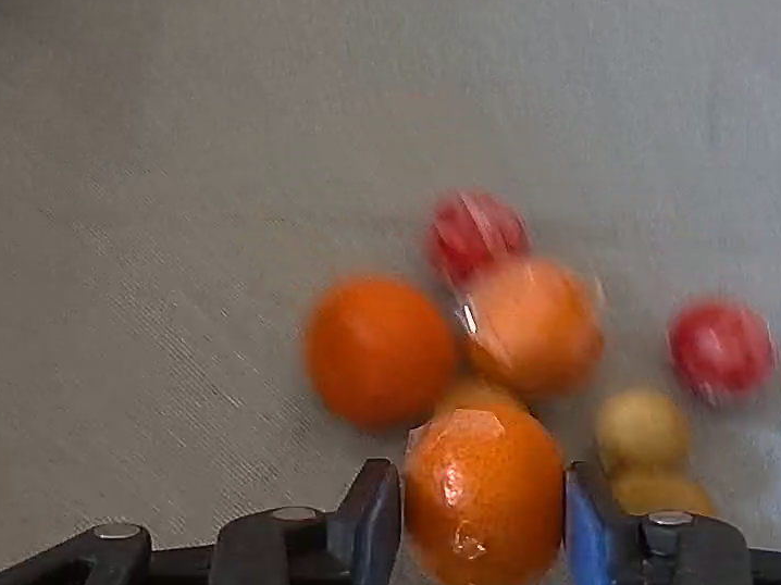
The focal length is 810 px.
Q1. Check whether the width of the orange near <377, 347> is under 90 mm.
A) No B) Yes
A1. B

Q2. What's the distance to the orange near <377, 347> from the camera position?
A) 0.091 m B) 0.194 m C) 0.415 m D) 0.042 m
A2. B

